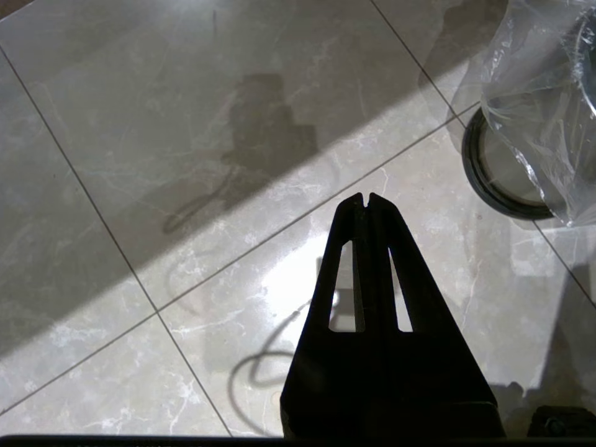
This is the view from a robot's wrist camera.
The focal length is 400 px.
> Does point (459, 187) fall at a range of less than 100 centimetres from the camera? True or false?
True
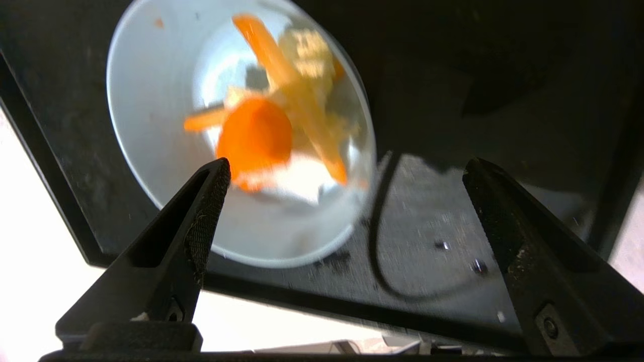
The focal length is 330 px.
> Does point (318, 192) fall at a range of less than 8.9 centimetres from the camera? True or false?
False
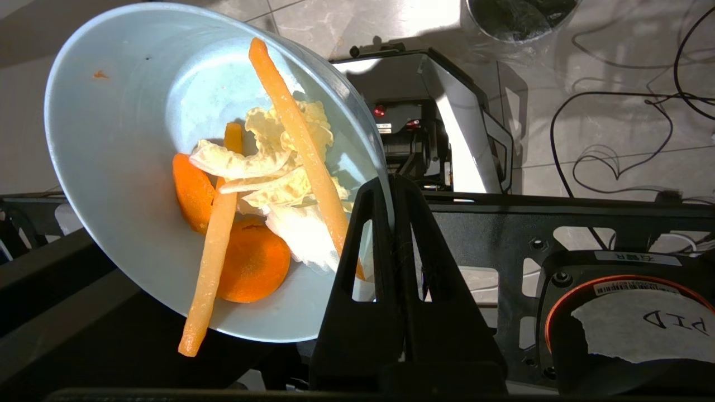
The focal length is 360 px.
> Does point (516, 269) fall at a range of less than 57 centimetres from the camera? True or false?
True
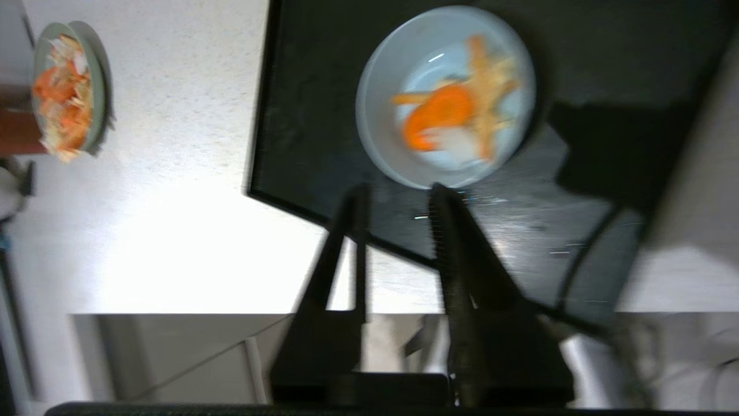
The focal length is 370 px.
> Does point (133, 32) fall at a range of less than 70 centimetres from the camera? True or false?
True
